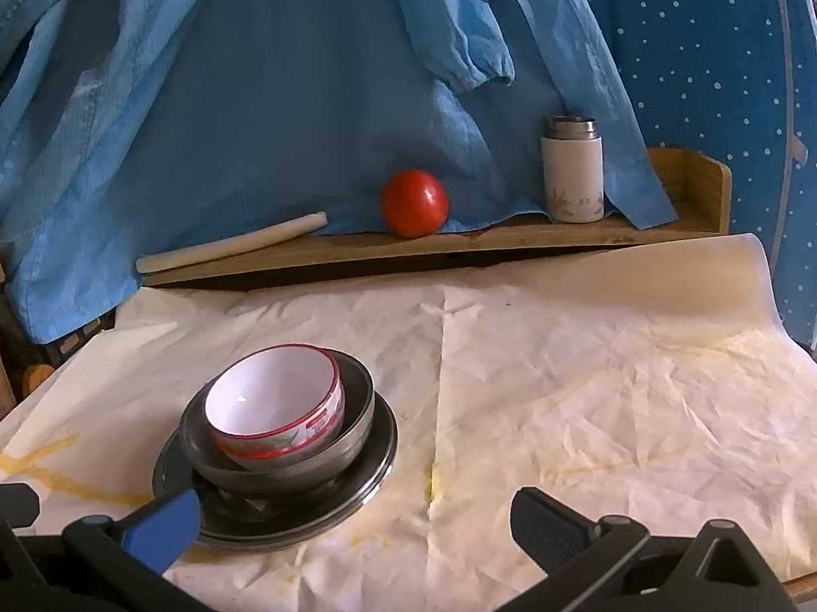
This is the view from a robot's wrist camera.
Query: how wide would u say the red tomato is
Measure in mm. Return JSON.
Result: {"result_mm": 68}
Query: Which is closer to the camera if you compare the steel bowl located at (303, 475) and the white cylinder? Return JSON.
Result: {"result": "steel bowl"}
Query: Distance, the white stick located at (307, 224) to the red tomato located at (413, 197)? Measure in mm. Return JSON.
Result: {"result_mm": 141}
